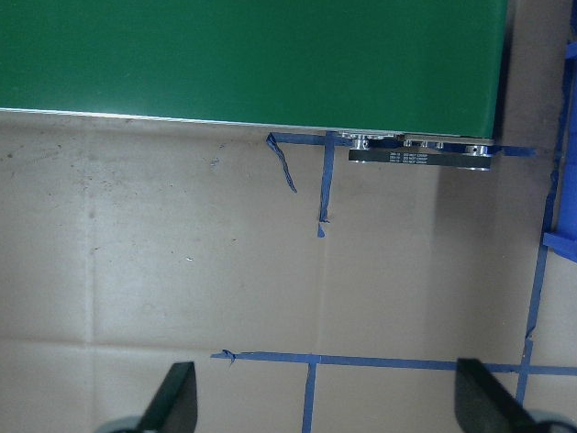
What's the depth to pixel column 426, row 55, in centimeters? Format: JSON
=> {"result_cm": 36.3}
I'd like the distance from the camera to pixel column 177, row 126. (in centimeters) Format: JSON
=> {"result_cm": 43.9}
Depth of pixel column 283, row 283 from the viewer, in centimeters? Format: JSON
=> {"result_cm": 46.3}
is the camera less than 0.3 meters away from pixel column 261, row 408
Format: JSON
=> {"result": false}
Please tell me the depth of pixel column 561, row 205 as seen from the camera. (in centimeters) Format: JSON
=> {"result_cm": 44.6}
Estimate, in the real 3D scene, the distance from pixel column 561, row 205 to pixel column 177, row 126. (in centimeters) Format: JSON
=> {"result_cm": 41.0}
